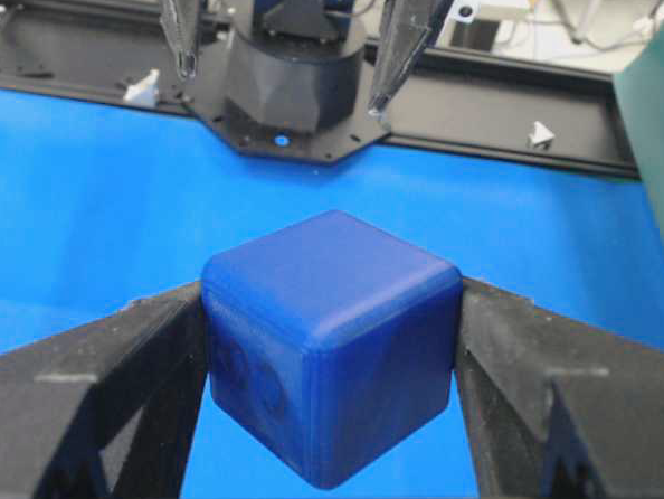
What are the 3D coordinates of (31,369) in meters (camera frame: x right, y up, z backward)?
(-0.038, -0.015, -0.093)

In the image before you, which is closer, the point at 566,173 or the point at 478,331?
the point at 478,331

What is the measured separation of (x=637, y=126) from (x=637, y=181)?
59 millimetres

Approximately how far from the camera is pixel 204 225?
59.1 centimetres

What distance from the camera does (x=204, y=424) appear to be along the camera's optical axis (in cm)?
47.8

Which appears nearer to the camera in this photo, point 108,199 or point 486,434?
point 486,434

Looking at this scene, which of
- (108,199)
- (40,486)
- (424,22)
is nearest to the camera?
(40,486)

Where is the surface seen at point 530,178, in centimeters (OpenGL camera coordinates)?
(19.2, 6.9, -70.4)

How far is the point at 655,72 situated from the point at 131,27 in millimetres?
549

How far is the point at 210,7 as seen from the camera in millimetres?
784

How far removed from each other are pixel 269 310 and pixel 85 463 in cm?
4.1

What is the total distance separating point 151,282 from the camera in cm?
54.5

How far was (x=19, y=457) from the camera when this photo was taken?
3.05 inches

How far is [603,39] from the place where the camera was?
73.99 inches

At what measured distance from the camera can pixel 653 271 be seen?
25.60 inches

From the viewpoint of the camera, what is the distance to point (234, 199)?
2.021 ft

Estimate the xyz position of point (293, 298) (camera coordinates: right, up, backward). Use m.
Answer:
(-0.006, -0.008, -0.121)

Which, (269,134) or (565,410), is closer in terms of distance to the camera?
(565,410)

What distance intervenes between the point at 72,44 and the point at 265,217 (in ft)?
0.982

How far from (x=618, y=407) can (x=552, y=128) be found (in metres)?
0.724

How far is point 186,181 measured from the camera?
2.034 ft

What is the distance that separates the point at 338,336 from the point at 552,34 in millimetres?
1898

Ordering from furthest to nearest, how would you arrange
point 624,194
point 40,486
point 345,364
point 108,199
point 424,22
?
point 624,194 → point 108,199 → point 424,22 → point 345,364 → point 40,486
